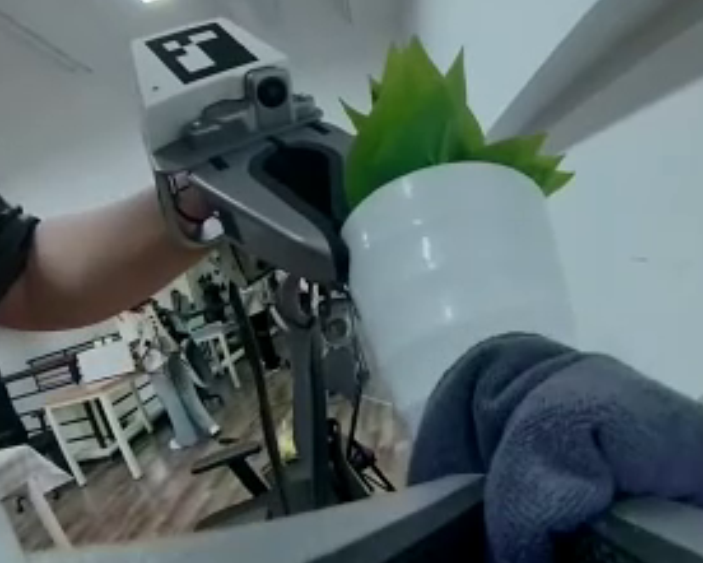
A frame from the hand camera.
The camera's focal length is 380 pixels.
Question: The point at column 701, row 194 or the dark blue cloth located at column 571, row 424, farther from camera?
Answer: point at column 701, row 194

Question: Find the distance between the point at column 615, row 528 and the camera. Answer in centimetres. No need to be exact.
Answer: 6

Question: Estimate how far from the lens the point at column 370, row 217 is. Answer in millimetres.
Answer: 163

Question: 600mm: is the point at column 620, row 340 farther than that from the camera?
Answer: Yes

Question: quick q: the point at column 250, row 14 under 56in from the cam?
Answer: No

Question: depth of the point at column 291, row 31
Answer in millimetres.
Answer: 2998

